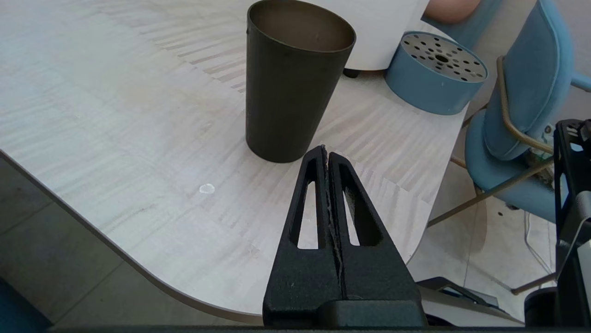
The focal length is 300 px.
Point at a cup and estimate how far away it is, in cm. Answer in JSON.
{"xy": [291, 83], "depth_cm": 21.6}
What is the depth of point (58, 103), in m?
0.280
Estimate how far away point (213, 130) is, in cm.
29.6
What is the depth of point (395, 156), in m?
0.324
